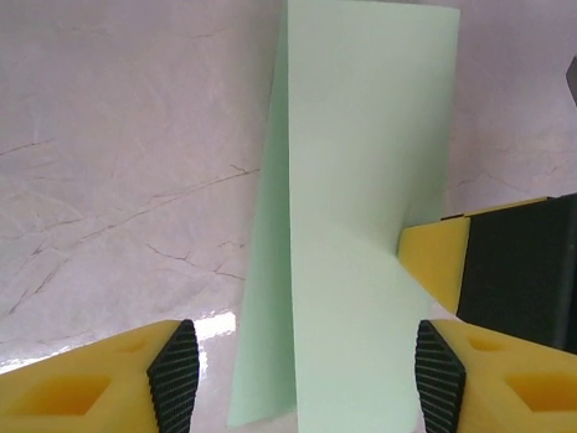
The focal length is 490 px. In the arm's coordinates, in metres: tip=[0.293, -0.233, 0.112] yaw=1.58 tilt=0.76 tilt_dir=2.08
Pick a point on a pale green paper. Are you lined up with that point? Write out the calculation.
Pale green paper: at (371, 72)
Spot straight below the gripper: (126, 242)
Offset right in the image ≈ 0.096 m
Offset up in the image ≈ 0.058 m
Image right, in the arm's axes = (cos(yaw), sin(yaw)) = (cos(1.58), sin(1.58)) = (-0.009, 1.000)
Image up, in the arm's axes = (-sin(yaw), cos(yaw)) = (-1.000, -0.009)
Move = offset right × image right + offset up × image up = 0.096 × (-0.009, 1.000) + 0.058 × (-1.000, -0.009) = (-0.059, 0.095) m
Target = tip + move = (0.293, -0.233) + (-0.059, 0.095) = (0.234, -0.138) m
Distance to move = √((-0.059)² + 0.095²) = 0.112 m
Lined up (within 0.02 m)? 0.112 ≥ 0.02, so no
